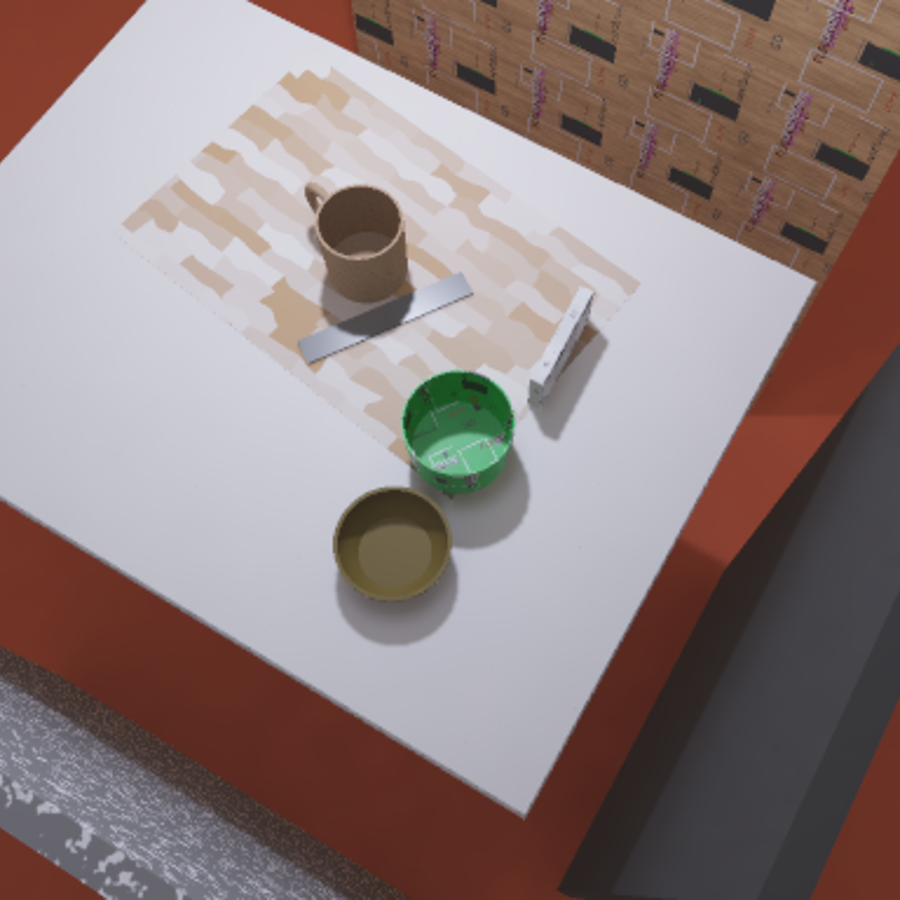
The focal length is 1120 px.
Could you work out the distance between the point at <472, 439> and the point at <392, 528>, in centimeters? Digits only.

11.1

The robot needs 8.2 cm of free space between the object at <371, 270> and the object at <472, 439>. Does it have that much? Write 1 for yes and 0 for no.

1

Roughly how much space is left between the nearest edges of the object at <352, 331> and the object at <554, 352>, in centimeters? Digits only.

9.8

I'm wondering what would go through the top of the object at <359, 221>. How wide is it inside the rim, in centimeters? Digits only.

7.5

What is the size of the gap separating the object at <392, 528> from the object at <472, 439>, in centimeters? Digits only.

1.6

